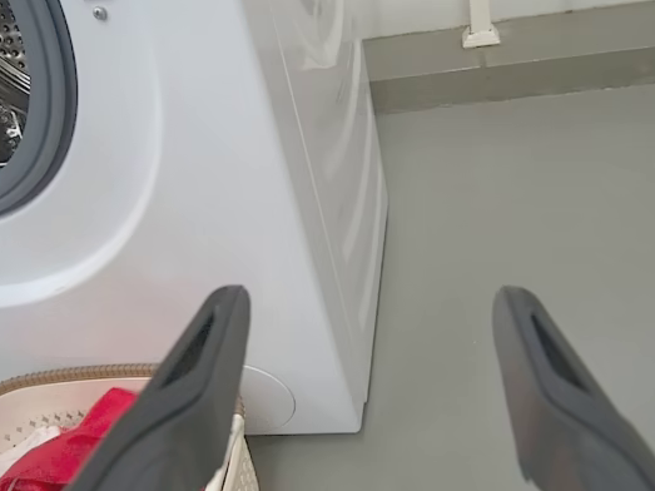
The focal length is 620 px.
[request] Work out how far the spot at (247, 248) is from the camera's viewpoint.
[reply] 49.0 centimetres.
[request] Tell me whether the spot at (158, 102) is closer to the camera than the spot at (345, 261).
[reply] Yep.
[request] Which one's nearer, the spot at (383, 19) or the spot at (540, 380)?
[reply] The spot at (540, 380).
